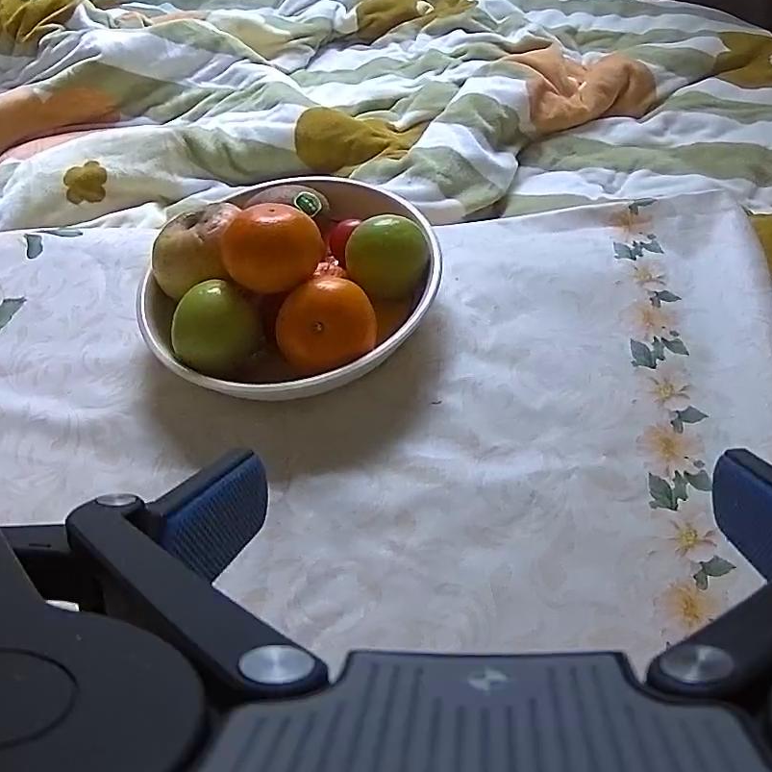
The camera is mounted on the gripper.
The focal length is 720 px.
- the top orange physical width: 5.9 centimeters.
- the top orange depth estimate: 38.9 centimeters.
